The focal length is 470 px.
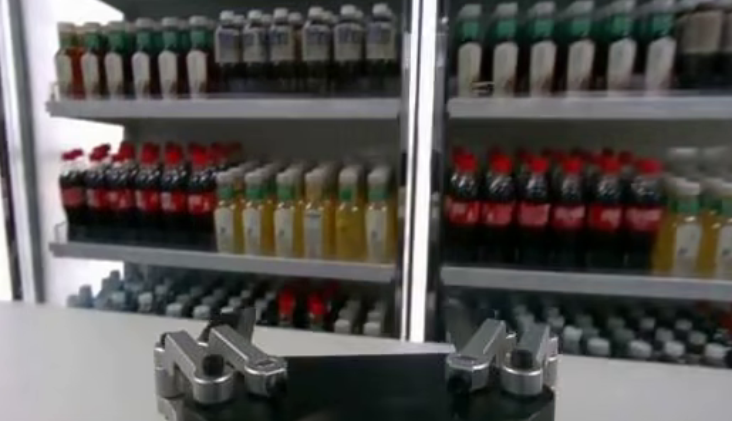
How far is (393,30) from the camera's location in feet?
3.38

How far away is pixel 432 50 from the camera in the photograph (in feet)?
2.90

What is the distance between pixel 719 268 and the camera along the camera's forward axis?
970mm

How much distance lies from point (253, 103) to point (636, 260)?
886mm

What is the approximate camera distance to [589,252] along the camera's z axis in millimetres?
1016

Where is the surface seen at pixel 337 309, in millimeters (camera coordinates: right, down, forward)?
(-75, 251, 1197)

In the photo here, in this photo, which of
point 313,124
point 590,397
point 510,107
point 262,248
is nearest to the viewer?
point 590,397

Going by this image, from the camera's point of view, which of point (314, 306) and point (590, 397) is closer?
point (590, 397)

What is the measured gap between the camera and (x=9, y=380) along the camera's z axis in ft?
1.37

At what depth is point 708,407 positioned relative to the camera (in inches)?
16.43

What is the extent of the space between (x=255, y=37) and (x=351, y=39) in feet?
0.73

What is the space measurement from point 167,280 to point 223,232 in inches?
12.88

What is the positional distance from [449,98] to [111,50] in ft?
2.73

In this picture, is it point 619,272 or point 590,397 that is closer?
point 590,397

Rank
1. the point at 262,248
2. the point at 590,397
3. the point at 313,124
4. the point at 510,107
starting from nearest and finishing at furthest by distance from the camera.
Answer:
the point at 590,397, the point at 510,107, the point at 262,248, the point at 313,124

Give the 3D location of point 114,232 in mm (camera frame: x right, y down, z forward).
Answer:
(-644, 56, 1166)

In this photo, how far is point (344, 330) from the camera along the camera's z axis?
1.09 metres

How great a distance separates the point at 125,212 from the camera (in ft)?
3.76

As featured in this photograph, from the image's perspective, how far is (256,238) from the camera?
110.2 cm

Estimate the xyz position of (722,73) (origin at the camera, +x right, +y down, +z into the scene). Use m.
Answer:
(0.706, -0.272, 0.969)

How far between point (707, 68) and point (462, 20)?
489 millimetres

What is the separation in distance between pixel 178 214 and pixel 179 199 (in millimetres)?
35

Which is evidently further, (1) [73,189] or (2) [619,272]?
(1) [73,189]
